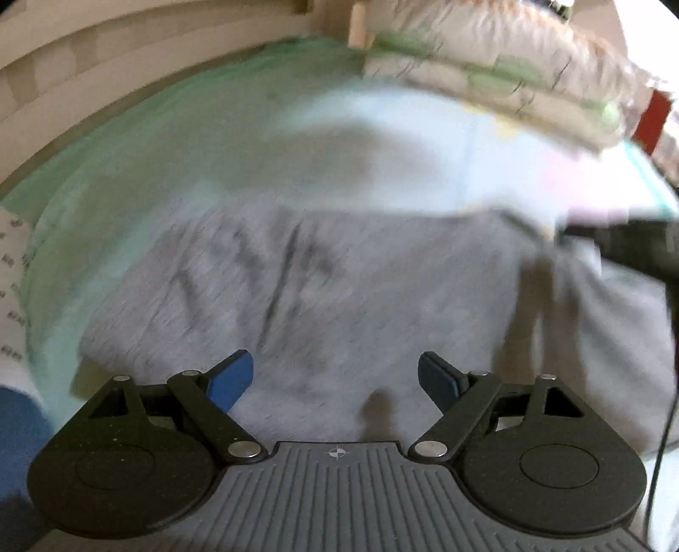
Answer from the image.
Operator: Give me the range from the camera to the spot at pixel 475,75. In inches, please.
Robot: 20 inches
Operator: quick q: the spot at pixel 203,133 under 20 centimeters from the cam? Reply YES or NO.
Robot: NO
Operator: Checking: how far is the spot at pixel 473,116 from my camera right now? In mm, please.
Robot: 481 millimeters
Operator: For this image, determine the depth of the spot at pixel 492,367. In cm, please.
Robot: 18 centimeters
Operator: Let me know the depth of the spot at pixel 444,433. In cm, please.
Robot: 6 centimeters
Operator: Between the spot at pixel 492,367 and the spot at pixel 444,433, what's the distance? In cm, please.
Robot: 14 centimeters
